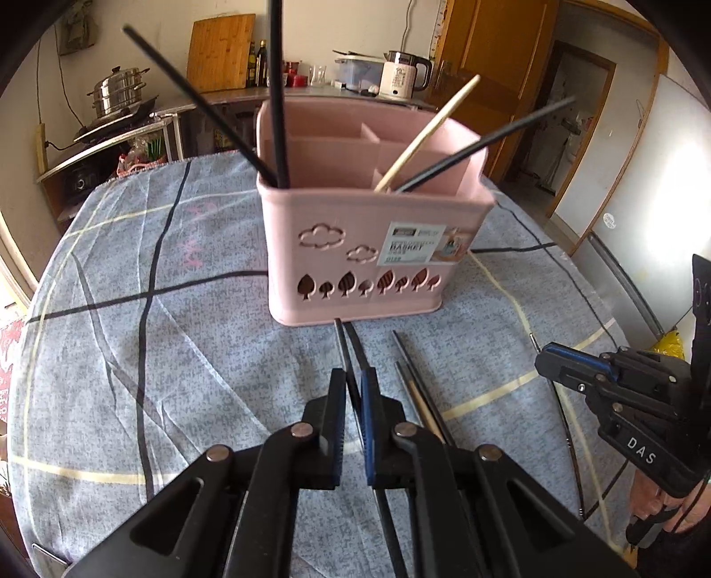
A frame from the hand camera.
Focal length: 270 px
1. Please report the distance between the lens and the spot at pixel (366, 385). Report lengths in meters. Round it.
Roughly 0.11 m from the viewpoint.
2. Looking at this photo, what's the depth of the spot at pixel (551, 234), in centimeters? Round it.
Its depth is about 199 cm.
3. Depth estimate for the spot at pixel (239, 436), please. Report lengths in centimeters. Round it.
It's roughly 14 cm from the lens.
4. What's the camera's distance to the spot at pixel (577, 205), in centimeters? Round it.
The depth is 188 cm.
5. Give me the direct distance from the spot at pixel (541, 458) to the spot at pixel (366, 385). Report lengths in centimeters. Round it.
Roughly 17 cm.
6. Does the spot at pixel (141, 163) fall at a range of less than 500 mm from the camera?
No.
